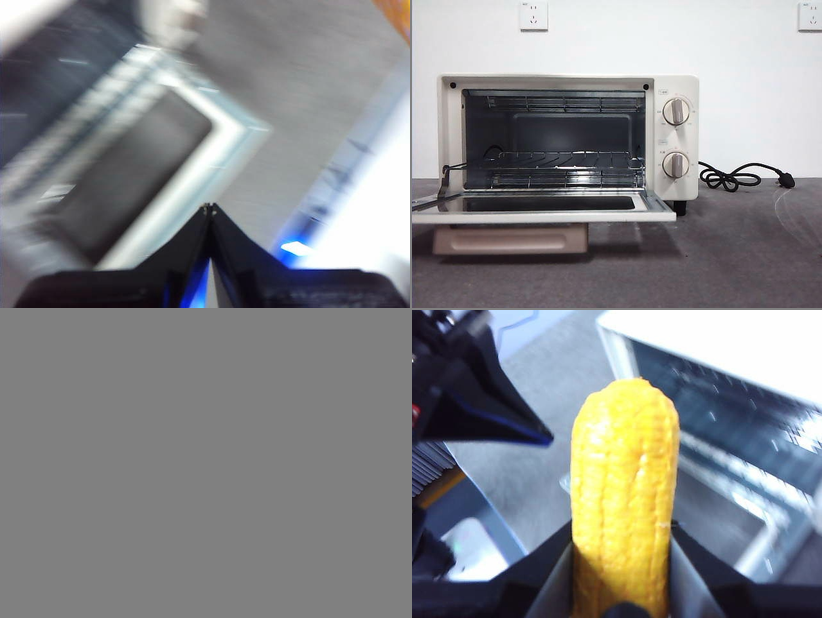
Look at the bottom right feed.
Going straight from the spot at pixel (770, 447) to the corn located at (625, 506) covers forty-one centimetres.
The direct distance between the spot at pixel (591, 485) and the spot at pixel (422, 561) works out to forty-two centimetres.
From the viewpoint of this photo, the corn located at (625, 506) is ten centimetres away.
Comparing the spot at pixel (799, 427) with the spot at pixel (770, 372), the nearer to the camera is the spot at pixel (770, 372).
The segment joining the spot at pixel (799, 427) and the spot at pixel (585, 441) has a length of forty-three centimetres.
